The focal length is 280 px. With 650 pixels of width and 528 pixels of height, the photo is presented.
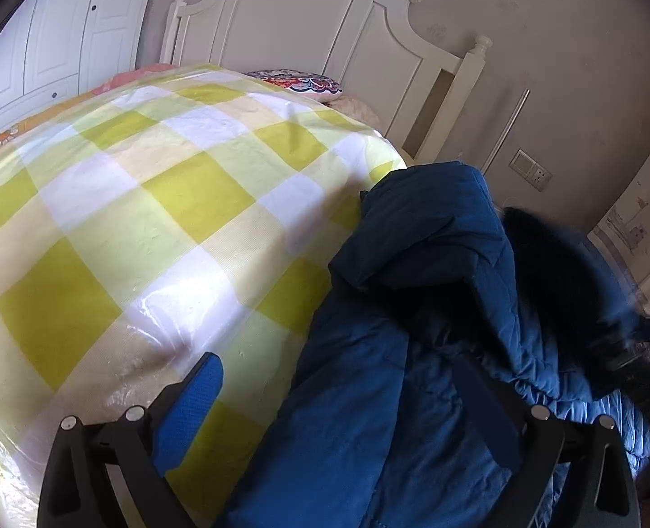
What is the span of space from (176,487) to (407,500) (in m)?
0.114

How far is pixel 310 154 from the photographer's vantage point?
238mm

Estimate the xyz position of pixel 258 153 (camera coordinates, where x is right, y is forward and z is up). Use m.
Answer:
(-0.052, 0.204, 0.087)

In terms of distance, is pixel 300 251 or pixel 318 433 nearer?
pixel 318 433

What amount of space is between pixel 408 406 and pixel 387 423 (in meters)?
0.017

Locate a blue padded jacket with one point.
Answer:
(420,233)

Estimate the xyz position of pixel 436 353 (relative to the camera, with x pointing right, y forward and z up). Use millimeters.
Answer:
(68, 156, -54)

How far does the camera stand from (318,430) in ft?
0.371

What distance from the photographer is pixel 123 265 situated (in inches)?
4.41

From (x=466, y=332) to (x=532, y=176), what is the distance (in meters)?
1.068

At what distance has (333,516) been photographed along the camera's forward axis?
0.085 m

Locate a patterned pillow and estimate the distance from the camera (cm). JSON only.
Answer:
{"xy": [298, 81], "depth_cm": 69.2}

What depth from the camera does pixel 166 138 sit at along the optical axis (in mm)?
172

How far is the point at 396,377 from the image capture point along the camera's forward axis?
0.464ft

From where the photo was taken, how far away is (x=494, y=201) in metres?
0.958

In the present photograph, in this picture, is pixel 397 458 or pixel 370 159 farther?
pixel 370 159

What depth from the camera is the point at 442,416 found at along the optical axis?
132 mm

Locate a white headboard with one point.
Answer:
(303, 30)

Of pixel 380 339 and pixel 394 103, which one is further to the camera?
pixel 394 103

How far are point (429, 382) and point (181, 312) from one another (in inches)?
5.49
